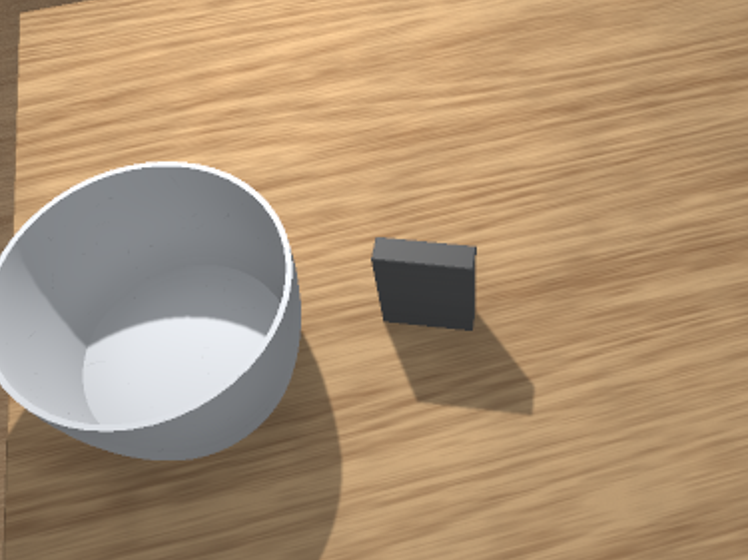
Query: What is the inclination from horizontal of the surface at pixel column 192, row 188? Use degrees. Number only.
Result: 86
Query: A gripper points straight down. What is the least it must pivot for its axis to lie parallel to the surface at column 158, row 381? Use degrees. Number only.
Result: 90
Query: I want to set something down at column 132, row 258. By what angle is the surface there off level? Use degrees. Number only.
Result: 77
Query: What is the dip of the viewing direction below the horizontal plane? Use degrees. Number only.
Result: 60
